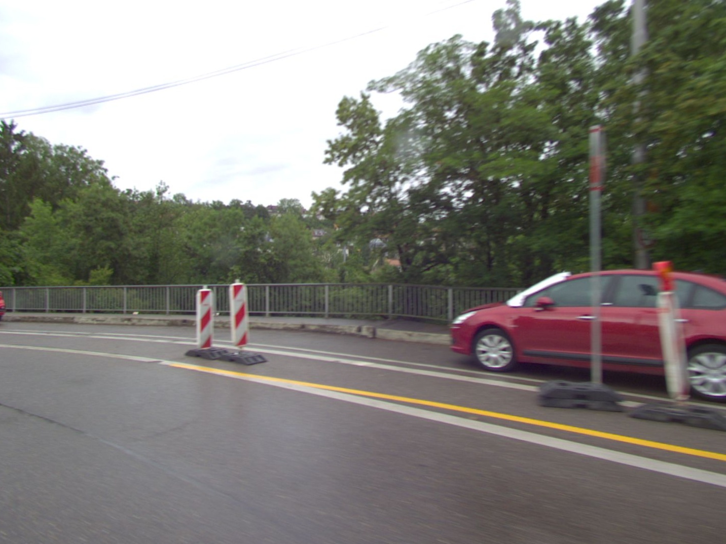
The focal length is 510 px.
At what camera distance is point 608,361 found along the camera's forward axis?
6.65m

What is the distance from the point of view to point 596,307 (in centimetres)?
675

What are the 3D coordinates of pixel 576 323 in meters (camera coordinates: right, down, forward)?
(2.77, 0.66, 6.89)

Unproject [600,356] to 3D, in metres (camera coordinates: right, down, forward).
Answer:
(2.97, 1.03, 6.69)

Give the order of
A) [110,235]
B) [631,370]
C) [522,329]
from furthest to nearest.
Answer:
[110,235], [522,329], [631,370]

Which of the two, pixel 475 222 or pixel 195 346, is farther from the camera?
pixel 475 222

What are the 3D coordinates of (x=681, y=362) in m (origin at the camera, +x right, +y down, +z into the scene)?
(3.03, 0.85, 5.14)

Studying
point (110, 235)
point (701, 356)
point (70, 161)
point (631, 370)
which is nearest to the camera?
point (701, 356)

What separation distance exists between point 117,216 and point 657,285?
126 feet

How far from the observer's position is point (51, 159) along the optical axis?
6347 cm

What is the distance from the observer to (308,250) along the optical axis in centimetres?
4693

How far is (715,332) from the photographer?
5.99 metres

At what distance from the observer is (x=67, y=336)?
39.5 ft

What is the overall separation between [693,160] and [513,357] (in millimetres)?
5227

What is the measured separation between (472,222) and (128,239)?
32.8 metres

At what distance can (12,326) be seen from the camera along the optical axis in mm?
14915

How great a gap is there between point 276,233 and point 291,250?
3300mm

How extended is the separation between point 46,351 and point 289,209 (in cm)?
3752

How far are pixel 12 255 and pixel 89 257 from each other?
10.5 meters

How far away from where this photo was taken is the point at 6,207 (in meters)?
47.7

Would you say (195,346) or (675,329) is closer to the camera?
(675,329)

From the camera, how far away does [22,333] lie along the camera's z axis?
1283 centimetres
